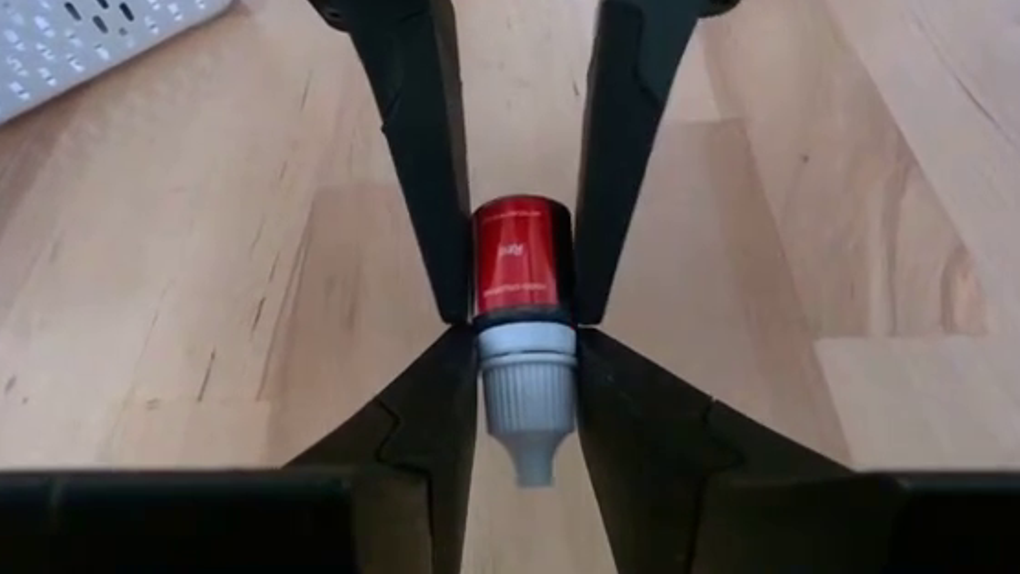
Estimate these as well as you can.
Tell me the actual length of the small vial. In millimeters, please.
The longest side of the small vial is approximately 48 millimetres.

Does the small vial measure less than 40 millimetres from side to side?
Yes

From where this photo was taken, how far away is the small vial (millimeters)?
From the viewpoint of this photo, the small vial is 96 millimetres away.

